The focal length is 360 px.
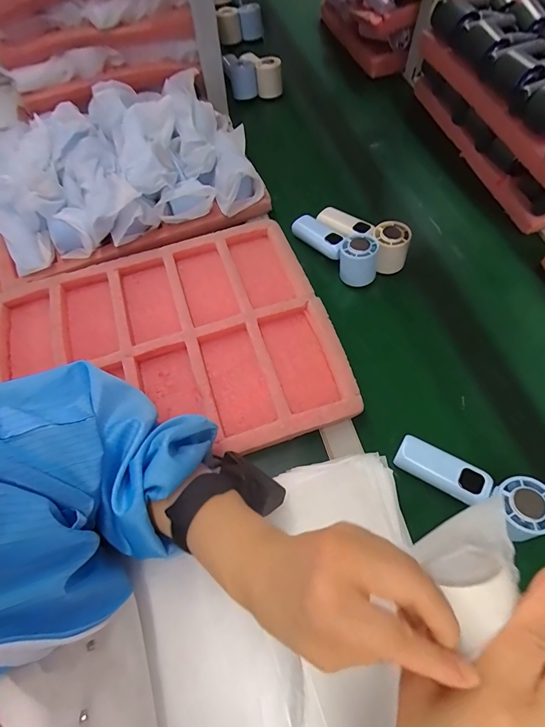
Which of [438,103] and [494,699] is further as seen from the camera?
[438,103]

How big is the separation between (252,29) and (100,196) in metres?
0.847

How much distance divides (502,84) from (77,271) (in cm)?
71.1

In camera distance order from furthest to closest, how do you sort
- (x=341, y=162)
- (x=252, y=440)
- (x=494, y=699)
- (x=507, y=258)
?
1. (x=341, y=162)
2. (x=507, y=258)
3. (x=252, y=440)
4. (x=494, y=699)

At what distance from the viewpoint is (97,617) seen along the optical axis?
0.833 feet

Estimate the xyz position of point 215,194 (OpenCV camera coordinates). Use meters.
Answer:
(-0.088, -0.263, 0.565)

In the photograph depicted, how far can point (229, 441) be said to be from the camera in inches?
16.28

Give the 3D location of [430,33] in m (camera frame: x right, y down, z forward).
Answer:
(0.301, -0.628, 0.691)

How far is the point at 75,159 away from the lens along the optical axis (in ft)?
1.834

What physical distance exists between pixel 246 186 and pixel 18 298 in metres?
0.372

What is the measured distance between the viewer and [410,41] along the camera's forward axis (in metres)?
0.806

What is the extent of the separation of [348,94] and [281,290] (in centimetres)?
105.6

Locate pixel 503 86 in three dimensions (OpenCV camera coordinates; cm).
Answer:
(36.1, -43.2, 56.8)

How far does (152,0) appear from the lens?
66.6 centimetres

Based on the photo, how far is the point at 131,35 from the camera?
618mm

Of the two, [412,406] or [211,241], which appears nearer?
[412,406]

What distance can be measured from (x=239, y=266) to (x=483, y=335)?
0.352 metres

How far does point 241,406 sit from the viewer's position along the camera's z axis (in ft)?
1.467

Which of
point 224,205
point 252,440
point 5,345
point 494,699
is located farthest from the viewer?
point 224,205

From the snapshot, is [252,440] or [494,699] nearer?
[494,699]

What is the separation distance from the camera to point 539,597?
19.9cm

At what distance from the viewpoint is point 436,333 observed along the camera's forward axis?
18.72 inches

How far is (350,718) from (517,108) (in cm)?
79.3
